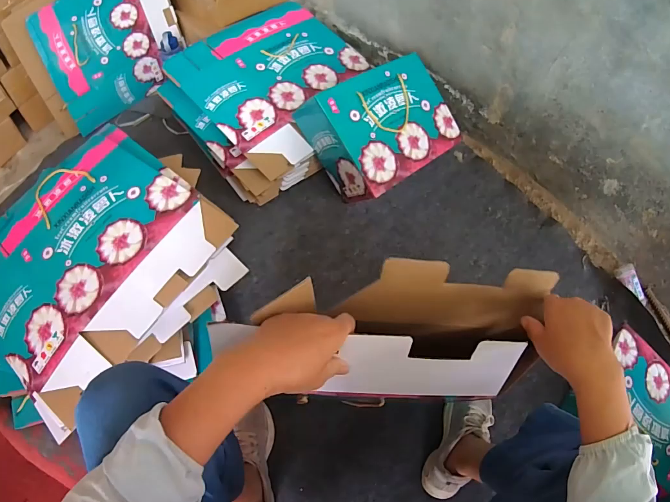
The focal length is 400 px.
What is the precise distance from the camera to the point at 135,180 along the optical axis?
0.698 metres

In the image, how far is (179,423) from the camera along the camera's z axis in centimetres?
25.1

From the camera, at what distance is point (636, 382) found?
628 mm

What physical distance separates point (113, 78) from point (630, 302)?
5.301ft

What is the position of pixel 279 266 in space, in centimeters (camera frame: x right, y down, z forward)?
(-12.1, 3.3, 86.7)

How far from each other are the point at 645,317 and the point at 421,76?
2.754 ft

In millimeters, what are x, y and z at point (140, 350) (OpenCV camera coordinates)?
(-315, 152, 572)

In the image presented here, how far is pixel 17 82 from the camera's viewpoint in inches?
33.70

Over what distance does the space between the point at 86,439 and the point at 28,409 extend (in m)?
0.500

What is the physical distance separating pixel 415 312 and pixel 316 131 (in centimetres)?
59.9

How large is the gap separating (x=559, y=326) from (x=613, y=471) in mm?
144

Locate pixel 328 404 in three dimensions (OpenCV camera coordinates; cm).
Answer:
(-1.2, 29.0, 71.7)

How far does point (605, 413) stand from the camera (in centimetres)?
25.2

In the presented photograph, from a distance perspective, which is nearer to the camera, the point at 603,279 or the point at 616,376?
the point at 616,376

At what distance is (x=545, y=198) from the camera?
3.220 feet

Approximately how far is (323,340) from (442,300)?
146mm

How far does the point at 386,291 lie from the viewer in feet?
1.283

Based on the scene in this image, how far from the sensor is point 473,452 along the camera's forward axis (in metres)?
0.593

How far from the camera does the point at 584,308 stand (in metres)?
0.325
